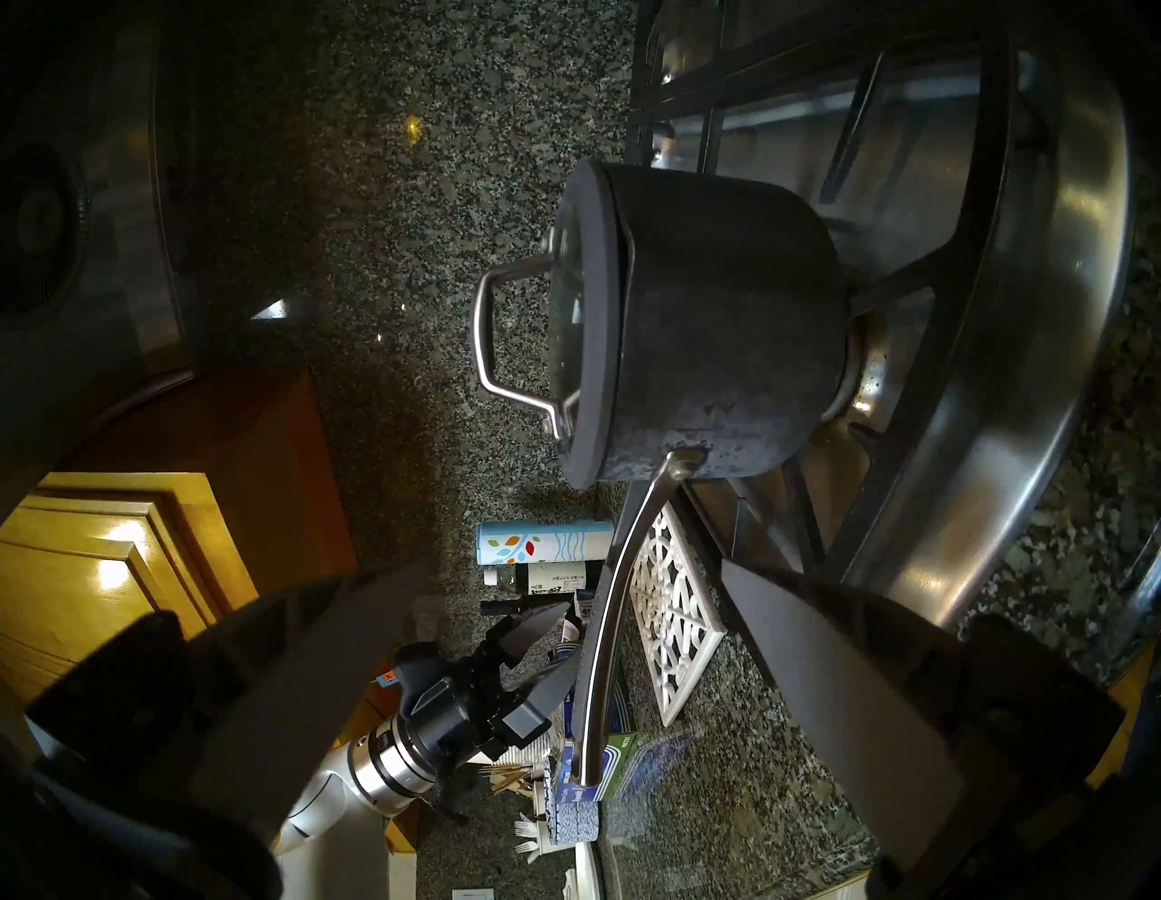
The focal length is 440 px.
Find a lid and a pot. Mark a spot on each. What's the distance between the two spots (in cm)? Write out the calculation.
Lid: pixel (593, 312), depth ~ 14.8 cm
Pot: pixel (722, 327), depth ~ 14.8 cm
Gap in the image plane ~ 4.5 cm
Depth gap = 14.8 - 14.8 = 0.0 cm
Distance = sqrt(gap in the image plane**2 + depth gap**2) = sqrt(4.5**2 + 0.0**2) = 4.5 cm
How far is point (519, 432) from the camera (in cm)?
72.0
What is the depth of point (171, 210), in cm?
44.8
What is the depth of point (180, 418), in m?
0.47
